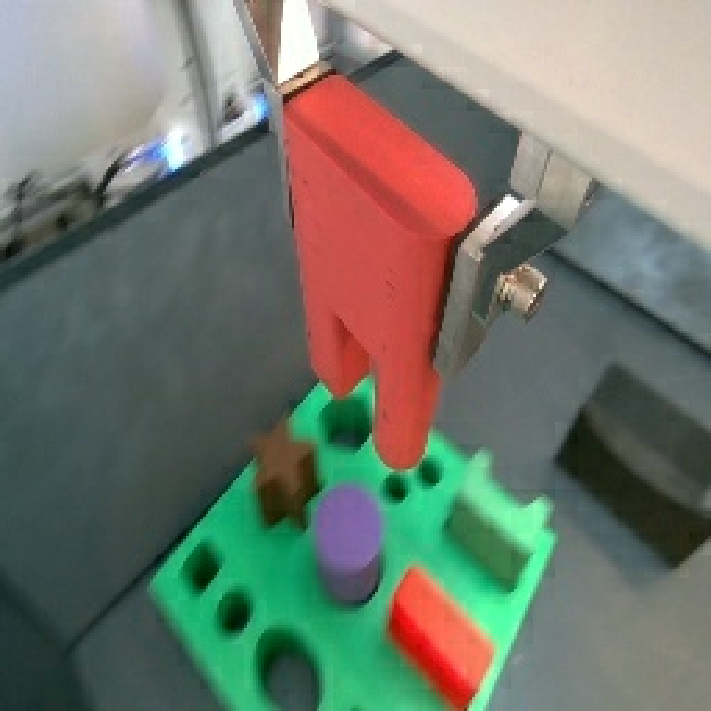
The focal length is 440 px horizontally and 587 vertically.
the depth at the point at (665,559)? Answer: 38.9 cm
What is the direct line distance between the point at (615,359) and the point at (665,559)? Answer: 18.3 cm
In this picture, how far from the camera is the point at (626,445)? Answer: 44.2 cm
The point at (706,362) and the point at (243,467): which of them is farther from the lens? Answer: The point at (706,362)
